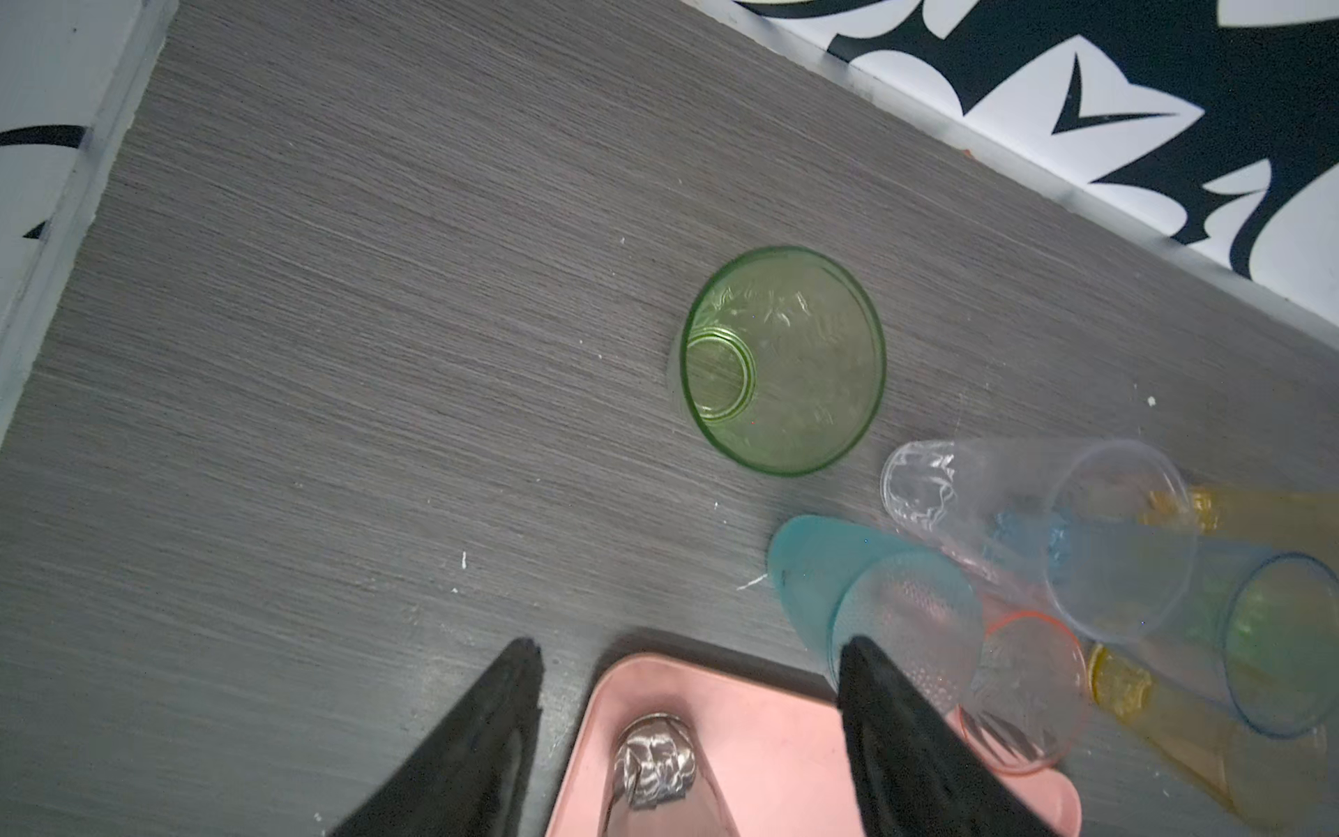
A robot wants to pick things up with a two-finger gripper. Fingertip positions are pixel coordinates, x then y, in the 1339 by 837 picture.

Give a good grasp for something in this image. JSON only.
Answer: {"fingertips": [[725, 375], [817, 245]]}

